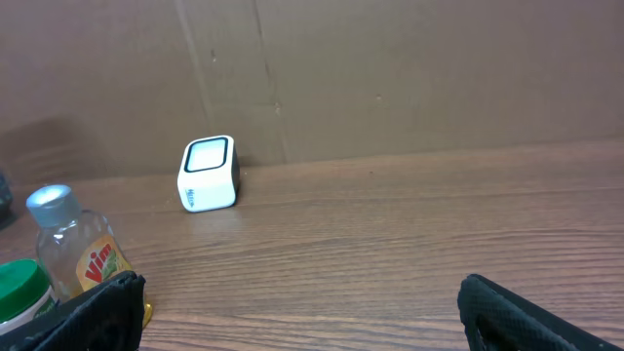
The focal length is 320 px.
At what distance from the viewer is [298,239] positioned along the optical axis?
0.420 meters

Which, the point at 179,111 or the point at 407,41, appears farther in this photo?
the point at 179,111

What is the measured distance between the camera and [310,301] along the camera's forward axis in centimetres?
32.4

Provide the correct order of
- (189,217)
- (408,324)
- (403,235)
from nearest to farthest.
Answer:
(408,324)
(403,235)
(189,217)

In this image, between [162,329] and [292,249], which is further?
[292,249]

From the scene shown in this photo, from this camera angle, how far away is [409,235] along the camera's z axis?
39.3 centimetres

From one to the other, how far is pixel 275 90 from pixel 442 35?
0.301 metres

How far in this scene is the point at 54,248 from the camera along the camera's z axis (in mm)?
263

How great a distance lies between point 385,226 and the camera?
0.416 m

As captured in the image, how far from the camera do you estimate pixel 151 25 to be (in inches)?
22.76

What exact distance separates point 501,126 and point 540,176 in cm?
13.0

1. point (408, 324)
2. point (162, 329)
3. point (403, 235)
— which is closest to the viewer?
point (408, 324)

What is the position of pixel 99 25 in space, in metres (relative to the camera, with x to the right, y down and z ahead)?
(-0.397, -0.281, 0.593)

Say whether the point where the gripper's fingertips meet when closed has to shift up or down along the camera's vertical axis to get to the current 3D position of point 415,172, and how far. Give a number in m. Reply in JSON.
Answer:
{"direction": "up", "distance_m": 0.039}

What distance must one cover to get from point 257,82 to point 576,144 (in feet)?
1.887

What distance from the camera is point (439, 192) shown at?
1.542 feet

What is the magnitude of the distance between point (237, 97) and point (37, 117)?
0.483m

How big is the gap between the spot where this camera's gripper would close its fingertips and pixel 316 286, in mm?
260

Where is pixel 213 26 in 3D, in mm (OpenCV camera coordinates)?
(-172, -264, 562)

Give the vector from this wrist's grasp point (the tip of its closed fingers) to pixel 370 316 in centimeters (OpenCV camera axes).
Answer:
(5.8, 9.9, 20.2)

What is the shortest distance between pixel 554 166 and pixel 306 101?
422mm

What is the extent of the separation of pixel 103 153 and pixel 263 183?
1.361 ft

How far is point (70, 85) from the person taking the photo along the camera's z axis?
658 millimetres

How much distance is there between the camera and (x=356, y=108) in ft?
1.930

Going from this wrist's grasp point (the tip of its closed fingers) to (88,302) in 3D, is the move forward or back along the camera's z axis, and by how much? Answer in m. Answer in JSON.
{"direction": "back", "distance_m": 0.023}

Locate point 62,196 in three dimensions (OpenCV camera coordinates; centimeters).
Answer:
(-20.2, 1.8, 25.7)

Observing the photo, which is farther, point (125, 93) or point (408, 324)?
point (125, 93)
